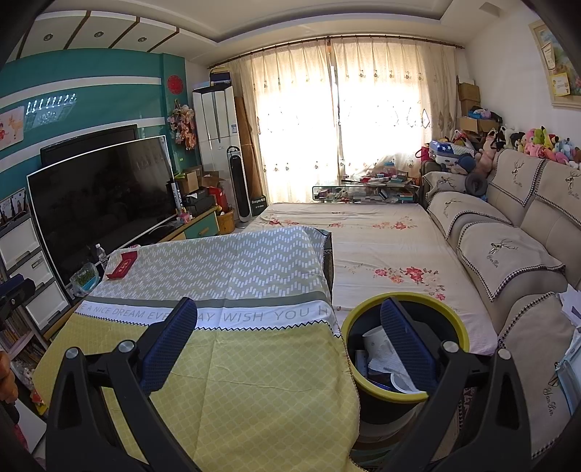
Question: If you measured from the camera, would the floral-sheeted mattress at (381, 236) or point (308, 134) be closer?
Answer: the floral-sheeted mattress at (381, 236)

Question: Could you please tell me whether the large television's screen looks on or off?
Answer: It looks off.

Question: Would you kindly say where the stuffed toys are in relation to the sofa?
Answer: The stuffed toys are on top of the sofa's backrest.

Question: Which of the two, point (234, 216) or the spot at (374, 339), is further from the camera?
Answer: point (234, 216)

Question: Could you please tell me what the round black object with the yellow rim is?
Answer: A trash bin.

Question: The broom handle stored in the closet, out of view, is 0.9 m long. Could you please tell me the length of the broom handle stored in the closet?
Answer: The broom handle is 0.9 m long.

